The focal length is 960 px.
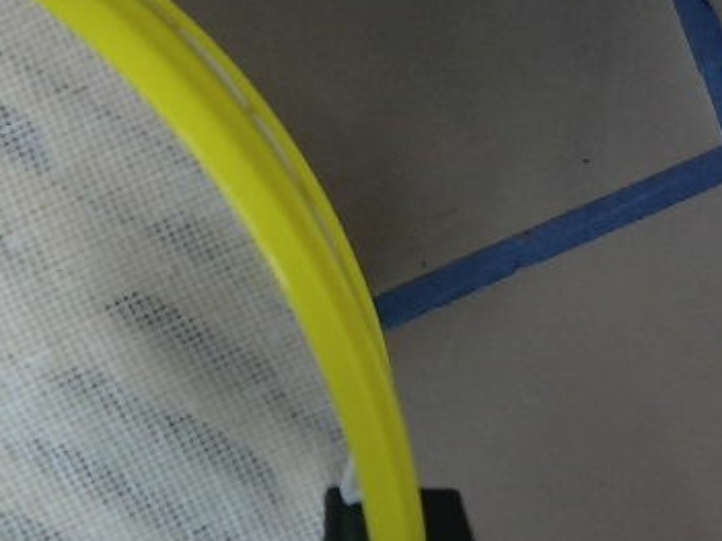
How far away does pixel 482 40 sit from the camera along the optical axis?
24.7 cm

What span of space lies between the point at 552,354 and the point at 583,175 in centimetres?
5.0

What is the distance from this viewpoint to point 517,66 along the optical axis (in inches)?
9.84

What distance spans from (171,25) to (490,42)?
0.469ft

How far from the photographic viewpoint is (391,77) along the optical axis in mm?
246

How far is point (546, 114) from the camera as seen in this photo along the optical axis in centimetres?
25.4

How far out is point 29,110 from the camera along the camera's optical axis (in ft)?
0.458

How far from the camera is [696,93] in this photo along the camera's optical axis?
258 mm

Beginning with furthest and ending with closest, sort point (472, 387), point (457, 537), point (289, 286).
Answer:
point (472, 387) > point (457, 537) > point (289, 286)

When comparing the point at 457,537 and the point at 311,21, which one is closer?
the point at 457,537

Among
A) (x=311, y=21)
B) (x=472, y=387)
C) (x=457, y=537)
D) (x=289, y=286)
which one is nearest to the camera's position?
(x=289, y=286)

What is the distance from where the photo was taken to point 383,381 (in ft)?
0.415

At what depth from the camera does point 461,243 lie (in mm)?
258

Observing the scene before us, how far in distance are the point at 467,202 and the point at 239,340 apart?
0.119 meters

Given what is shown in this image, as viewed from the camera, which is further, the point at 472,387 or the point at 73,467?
the point at 472,387

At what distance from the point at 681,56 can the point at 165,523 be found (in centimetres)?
18.2

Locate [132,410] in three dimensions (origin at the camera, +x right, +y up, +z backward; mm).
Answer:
(-36, -22, -153)

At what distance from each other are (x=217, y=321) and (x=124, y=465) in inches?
1.12

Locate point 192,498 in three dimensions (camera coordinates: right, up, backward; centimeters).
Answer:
(-2.7, -3.7, -15.7)

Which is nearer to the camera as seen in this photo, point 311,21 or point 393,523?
point 393,523

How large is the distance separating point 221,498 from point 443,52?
137 mm

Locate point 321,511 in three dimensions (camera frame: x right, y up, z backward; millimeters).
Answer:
(-6, -39, -157)

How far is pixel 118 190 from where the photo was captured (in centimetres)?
14.4
